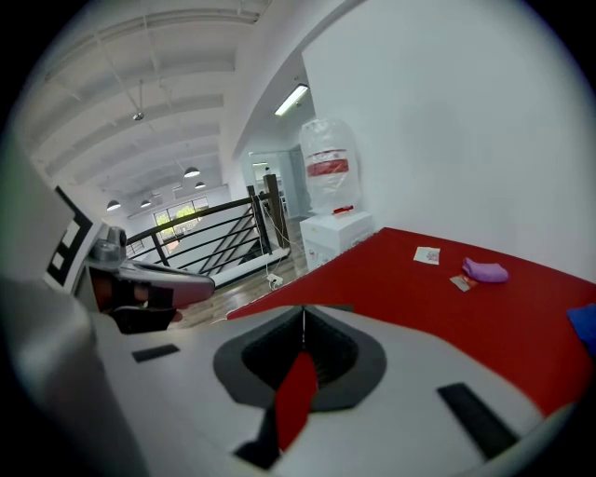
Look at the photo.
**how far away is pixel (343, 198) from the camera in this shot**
Its depth is about 62 cm.

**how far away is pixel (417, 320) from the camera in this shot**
Its depth is about 22 cm.

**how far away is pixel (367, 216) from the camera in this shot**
Its depth is about 68 cm.

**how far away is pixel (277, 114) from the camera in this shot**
Its depth is about 296 cm.

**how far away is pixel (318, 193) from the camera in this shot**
Its depth is about 64 cm.

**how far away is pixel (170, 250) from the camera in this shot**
Its depth is about 165 cm.

